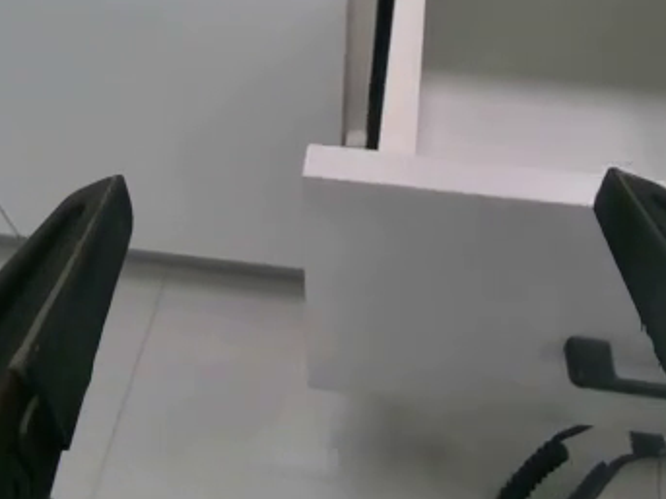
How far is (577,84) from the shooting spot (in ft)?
1.762

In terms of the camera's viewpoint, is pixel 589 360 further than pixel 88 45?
No

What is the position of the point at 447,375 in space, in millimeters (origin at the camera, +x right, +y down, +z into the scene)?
(63, 70, 361)

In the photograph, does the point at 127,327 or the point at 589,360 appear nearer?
the point at 589,360

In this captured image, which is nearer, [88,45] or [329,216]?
[329,216]

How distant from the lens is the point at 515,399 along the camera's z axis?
37.3cm

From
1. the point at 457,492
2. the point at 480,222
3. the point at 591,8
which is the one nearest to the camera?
the point at 480,222

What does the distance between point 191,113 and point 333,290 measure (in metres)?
0.294

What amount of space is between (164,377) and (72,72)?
40.6cm

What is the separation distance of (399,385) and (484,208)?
0.159 meters

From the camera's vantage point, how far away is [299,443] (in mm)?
740

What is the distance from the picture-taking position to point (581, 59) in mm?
553

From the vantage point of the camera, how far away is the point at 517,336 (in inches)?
12.61

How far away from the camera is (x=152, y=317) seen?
2.708 feet

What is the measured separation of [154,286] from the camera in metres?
0.848

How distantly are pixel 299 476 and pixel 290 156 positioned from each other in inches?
14.50

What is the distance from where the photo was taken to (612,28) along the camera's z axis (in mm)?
575

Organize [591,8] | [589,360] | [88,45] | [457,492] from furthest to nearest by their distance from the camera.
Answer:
1. [457,492]
2. [591,8]
3. [88,45]
4. [589,360]

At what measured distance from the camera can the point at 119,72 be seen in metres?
0.508

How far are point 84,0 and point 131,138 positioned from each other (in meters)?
0.142

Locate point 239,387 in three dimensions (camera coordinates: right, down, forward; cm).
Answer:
(-11.4, 16.4, 77.4)

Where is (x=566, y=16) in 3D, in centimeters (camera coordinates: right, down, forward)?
(21.4, -21.6, 58.1)

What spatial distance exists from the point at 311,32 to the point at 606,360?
29.6cm
